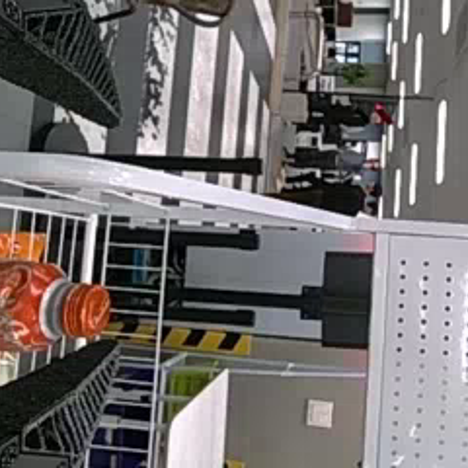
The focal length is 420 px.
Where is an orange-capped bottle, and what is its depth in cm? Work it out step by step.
Pixel: (10, 307)
Edge pixels: (19, 349), (25, 261)
Apparent span = √((25 - 19)² + (349 - 261)²) = 88 px
True span ≈ 5.9 cm
Depth = focal length · true span / apparent span = 420 · 5.9 / 88 = 28.2 cm
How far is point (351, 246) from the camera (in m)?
2.201
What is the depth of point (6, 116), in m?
1.559
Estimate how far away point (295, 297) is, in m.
1.407
